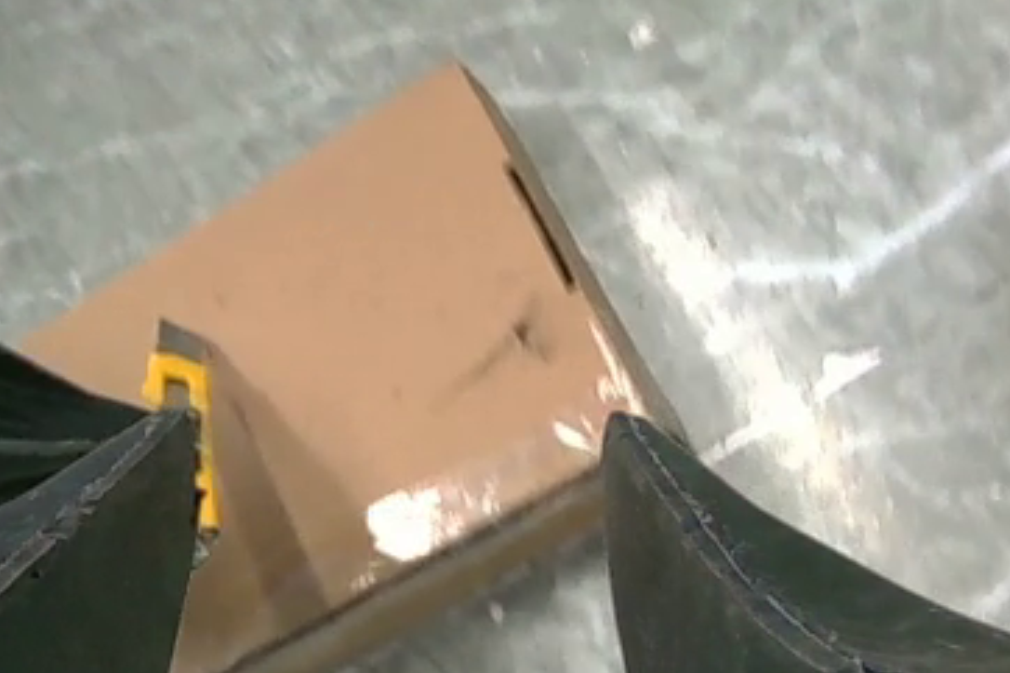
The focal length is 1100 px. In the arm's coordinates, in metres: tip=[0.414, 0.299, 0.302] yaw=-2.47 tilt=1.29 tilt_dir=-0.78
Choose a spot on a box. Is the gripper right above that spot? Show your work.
Box: at (422, 364)
Spot straight below the gripper: (736, 636)
Error right in the image ≈ -0.095 m
Error up in the image ≈ 0.096 m
Image right, in the arm's axes = (cos(yaw), sin(yaw)) = (cos(-2.47), sin(-2.47)) = (-0.783, -0.622)
Image up, in the arm's axes = (-sin(yaw), cos(yaw)) = (0.622, -0.783)
Move = error right · image right + error up · image up = -0.095 · (-0.783, -0.622) + 0.096 · (0.622, -0.783) = (0.134, -0.016) m
New position = tip + move = (0.414, 0.299) + (0.134, -0.016) = (0.548, 0.283) m
Length of the move = √(0.134² + (-0.016)²) = 0.135 m
Lined up (within 0.02 m)? 0.135 ≥ 0.02, so no
